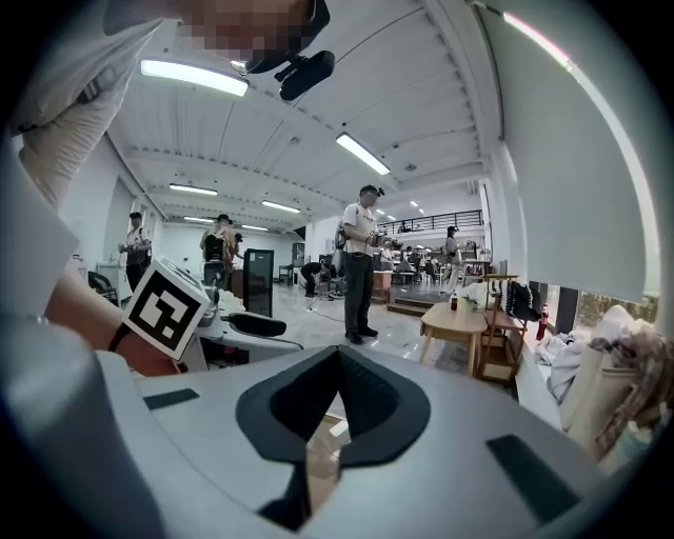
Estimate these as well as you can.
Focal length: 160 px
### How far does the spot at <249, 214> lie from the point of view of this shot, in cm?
466.4 cm

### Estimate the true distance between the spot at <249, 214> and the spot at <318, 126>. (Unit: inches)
152.4 in

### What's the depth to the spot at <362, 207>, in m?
1.702 m

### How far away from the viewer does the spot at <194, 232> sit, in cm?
428.8 cm

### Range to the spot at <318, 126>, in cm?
185.9 cm

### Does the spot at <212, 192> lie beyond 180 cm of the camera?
Yes

